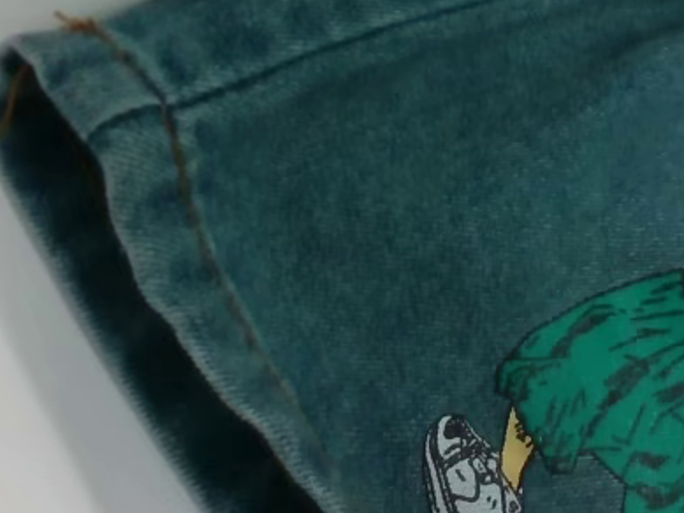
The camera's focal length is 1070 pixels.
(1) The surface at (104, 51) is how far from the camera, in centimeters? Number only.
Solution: 18
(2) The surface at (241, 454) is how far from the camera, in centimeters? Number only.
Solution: 19
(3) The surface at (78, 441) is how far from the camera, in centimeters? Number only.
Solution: 18
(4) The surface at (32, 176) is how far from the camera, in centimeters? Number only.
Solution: 18
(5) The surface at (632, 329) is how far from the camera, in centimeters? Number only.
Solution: 23
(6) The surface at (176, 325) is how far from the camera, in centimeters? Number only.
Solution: 18
